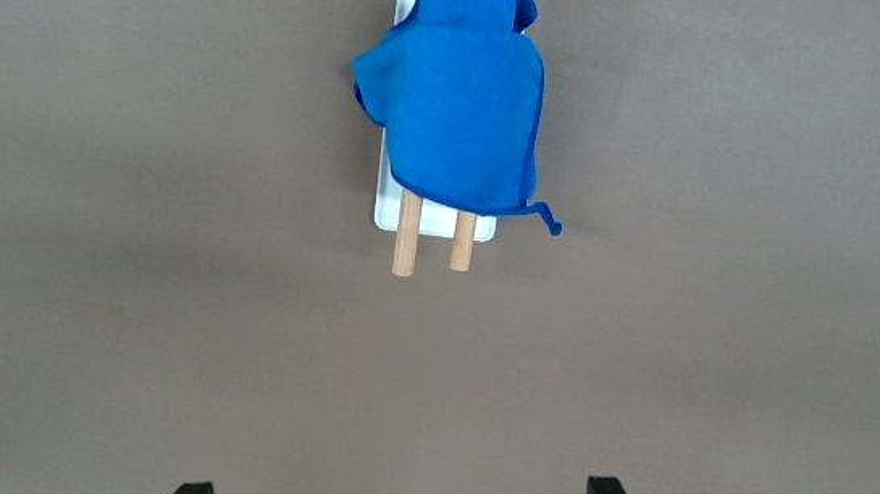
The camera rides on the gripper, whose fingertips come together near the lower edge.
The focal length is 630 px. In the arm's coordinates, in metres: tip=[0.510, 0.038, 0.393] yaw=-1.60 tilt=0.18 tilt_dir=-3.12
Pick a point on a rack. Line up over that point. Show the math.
Rack: pixel (407, 210)
Where the gripper would land: (427, 206)
Error right in the image ~ -0.011 m
Error up in the image ~ 0.021 m
Image right, in the arm's axes = (cos(yaw), sin(yaw)) = (cos(-1.60), sin(-1.60)) = (-0.029, -1.000)
Image up, in the arm's axes = (-sin(yaw), cos(yaw)) = (1.000, -0.029)
Move = error right * image right + error up * image up = -0.011 * (-0.029, -1.000) + 0.021 * (1.000, -0.029) = (0.021, 0.010) m
Goal = tip + move = (0.510, 0.038) + (0.021, 0.010) = (0.531, 0.048) m
Distance to move = sqrt(0.021**2 + 0.010**2) = 0.023 m
Lined up before moving (within 0.02 m)? 0.023 >= 0.02, so no
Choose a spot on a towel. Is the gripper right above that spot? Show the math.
Towel: pixel (462, 112)
Where the gripper would land: (427, 206)
Error right in the image ~ 0.026 m
Error up in the image ~ 0.085 m
Image right, in the arm's axes = (cos(yaw), sin(yaw)) = (cos(-1.60), sin(-1.60)) = (-0.029, -1.000)
Image up, in the arm's axes = (-sin(yaw), cos(yaw)) = (1.000, -0.029)
Move = error right * image right + error up * image up = 0.026 * (-0.029, -1.000) + 0.085 * (1.000, -0.029) = (0.084, -0.028) m
Goal = tip + move = (0.510, 0.038) + (0.084, -0.028) = (0.594, 0.010) m
Distance to move = sqrt(0.084**2 + (-0.028)**2) = 0.089 m
Lined up (within 0.02 m)? 0.089 >= 0.02, so no
